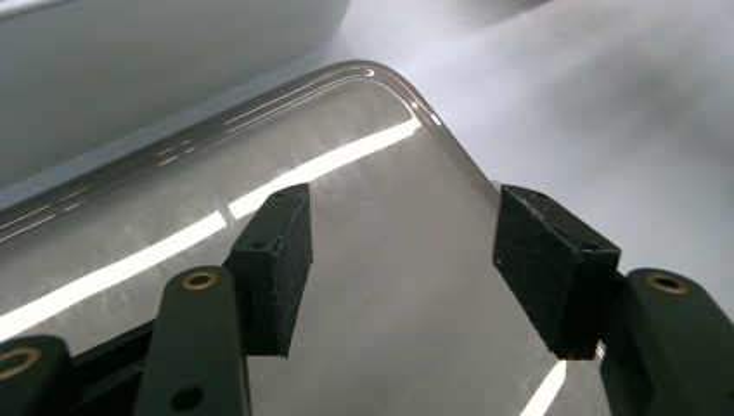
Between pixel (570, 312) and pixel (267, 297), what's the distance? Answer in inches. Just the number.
2.2
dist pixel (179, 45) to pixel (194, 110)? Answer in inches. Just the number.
1.7
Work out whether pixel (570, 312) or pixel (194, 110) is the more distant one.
pixel (194, 110)
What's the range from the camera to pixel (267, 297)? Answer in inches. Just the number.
2.8
